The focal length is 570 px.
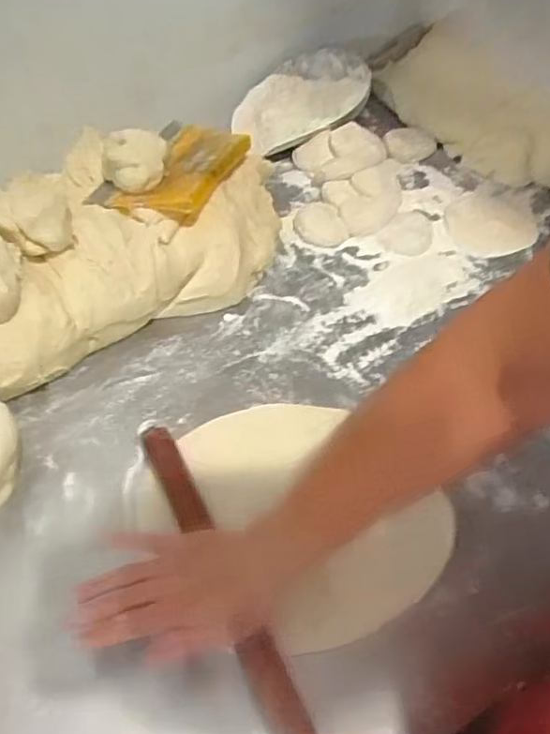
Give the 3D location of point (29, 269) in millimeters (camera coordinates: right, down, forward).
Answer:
(-243, -94, 555)

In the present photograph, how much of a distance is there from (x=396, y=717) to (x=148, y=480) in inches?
11.20

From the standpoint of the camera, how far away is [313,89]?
0.925 metres

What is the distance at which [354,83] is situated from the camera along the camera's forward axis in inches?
36.15

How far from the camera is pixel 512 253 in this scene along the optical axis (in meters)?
0.739

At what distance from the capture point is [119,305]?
0.580m

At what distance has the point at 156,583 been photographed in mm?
395

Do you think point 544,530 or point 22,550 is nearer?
point 22,550

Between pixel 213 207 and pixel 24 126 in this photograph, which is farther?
pixel 24 126

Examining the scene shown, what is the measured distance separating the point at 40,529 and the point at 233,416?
21.3cm

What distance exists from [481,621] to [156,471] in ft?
0.984

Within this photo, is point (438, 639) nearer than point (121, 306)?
Yes

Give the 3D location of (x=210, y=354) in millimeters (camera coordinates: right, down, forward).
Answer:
(-73, -10, 624)

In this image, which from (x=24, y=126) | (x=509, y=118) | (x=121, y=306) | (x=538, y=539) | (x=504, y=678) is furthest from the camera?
(x=509, y=118)

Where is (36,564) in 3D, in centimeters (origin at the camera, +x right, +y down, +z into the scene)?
(-20.8, 17.1, 45.2)

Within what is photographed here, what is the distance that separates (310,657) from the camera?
1.382 ft

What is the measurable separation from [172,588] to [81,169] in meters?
0.468

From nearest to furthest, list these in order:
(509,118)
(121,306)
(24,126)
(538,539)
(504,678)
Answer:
1. (504,678)
2. (538,539)
3. (121,306)
4. (24,126)
5. (509,118)

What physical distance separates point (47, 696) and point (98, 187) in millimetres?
508

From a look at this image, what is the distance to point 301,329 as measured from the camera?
0.660m

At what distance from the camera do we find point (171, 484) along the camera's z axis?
1.647 ft

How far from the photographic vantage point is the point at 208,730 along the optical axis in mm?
392

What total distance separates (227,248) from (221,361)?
12.1cm
